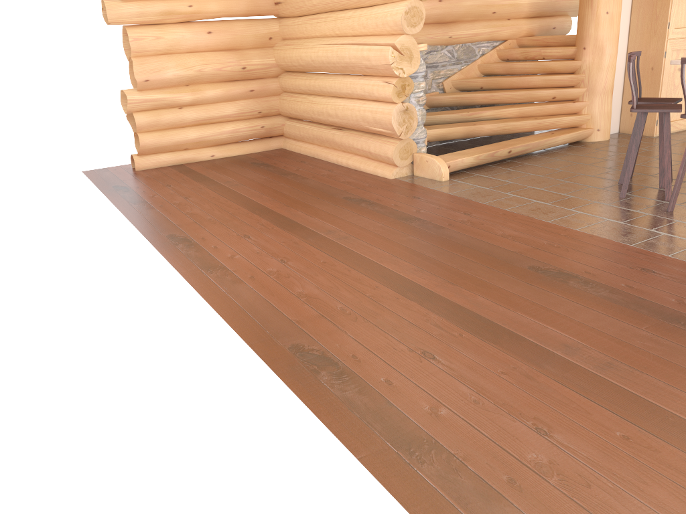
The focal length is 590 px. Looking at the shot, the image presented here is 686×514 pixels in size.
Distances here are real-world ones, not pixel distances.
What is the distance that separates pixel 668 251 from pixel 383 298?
2.23m

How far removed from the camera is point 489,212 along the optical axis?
566 centimetres

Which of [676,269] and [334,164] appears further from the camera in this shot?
[334,164]

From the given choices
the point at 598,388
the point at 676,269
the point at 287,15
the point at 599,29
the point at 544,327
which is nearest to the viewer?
the point at 598,388

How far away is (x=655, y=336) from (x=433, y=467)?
1.68 metres

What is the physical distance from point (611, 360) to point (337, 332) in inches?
59.7

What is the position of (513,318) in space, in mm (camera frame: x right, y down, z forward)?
(1034, 376, 3602)

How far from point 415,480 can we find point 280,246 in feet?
9.95

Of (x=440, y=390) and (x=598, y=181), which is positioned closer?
(x=440, y=390)

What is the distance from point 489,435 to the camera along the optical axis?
2.60 m

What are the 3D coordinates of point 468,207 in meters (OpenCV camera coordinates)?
(1.24, -0.48, 5.84)

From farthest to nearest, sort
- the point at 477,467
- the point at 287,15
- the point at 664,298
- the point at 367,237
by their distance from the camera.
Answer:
the point at 287,15 > the point at 367,237 > the point at 664,298 > the point at 477,467

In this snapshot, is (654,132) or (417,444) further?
(654,132)

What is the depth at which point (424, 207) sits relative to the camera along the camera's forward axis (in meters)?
5.96

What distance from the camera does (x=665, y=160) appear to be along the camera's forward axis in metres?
5.56

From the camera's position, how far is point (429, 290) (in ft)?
13.4

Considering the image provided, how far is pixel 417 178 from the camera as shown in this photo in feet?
23.4

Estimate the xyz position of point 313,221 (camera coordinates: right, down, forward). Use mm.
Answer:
(-281, -339, 5729)

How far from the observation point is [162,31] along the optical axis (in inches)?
327

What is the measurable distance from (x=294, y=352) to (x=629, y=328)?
1.92 metres

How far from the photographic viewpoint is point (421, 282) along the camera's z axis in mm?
4209

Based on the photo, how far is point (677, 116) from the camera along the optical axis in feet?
28.8

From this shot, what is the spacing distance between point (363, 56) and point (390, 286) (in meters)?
3.84
